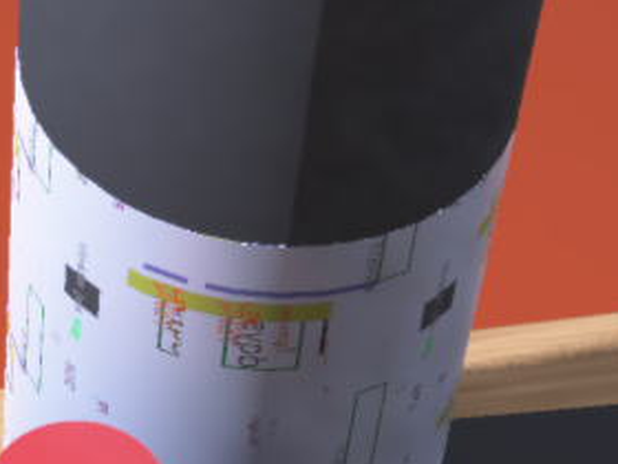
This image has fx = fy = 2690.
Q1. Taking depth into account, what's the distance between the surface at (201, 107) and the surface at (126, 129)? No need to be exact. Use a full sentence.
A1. The vector from the surface at (201, 107) to the surface at (126, 129) has a length of 17 mm.

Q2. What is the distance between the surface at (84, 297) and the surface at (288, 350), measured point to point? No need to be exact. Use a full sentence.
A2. As the crow flies, the surface at (84, 297) to the surface at (288, 350) is 37 mm.

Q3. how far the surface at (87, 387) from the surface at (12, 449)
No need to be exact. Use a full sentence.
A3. The distance separating the surface at (87, 387) and the surface at (12, 449) is roughly 31 mm.

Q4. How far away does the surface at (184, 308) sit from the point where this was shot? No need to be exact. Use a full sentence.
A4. The surface at (184, 308) is at a depth of 452 mm.

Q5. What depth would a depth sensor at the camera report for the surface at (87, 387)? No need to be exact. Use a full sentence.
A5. Relative to the camera, the surface at (87, 387) sits at a depth of 480 mm.

